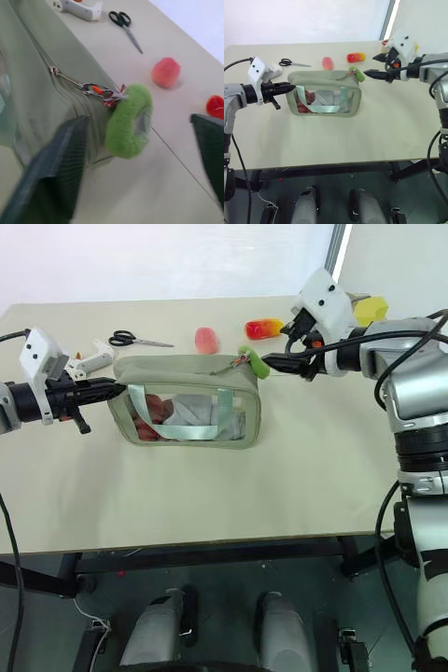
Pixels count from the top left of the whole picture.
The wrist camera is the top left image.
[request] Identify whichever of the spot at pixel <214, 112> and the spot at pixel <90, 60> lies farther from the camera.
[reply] the spot at pixel <214, 112>
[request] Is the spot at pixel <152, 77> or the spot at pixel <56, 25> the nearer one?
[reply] the spot at pixel <56, 25>
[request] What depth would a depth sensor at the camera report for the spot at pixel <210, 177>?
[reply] about 3.1 inches
